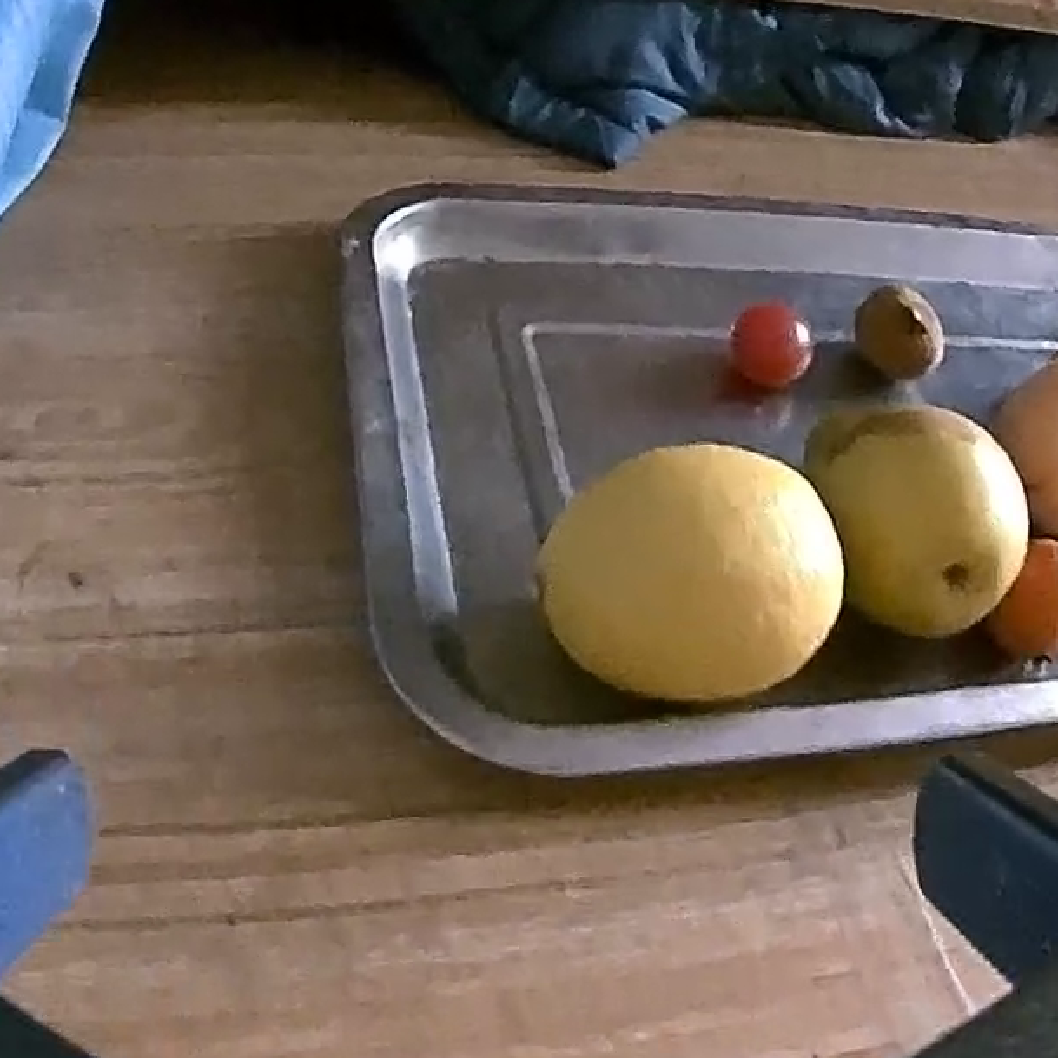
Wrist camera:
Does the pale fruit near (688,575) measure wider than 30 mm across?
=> Yes.
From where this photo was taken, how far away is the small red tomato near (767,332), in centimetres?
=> 35.7 cm.
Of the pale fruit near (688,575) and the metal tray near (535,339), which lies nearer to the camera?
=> The pale fruit.
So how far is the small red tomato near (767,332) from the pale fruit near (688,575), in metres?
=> 0.127 m.
